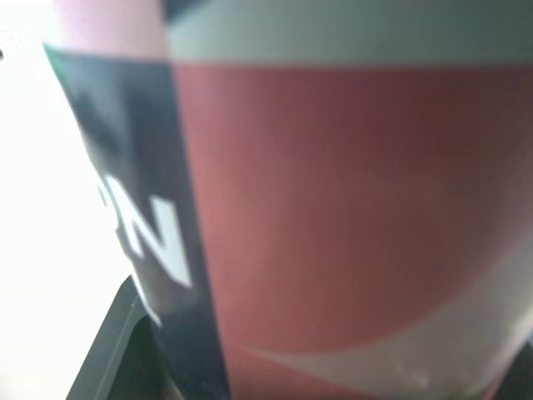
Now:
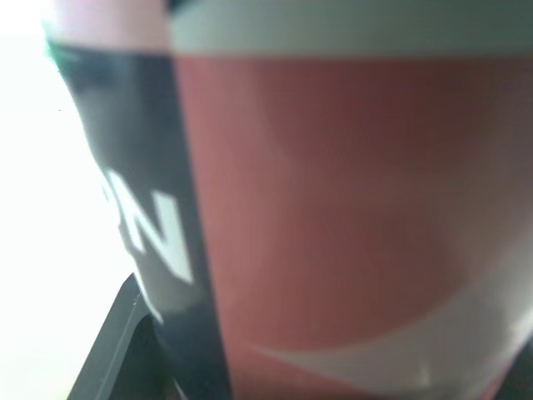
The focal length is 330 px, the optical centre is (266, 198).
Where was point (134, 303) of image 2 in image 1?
on the gripper
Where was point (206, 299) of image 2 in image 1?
on the gripper
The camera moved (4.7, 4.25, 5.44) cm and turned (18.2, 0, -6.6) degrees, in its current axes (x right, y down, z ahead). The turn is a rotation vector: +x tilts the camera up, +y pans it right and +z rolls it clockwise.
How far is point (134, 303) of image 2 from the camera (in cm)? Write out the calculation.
In image 1: it moves with the camera, so can't triangulate
Estimated depth ≈ 6.6 cm
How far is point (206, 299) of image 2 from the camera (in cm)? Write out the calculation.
In image 1: it moves with the camera, so can't triangulate
Estimated depth ≈ 5.4 cm
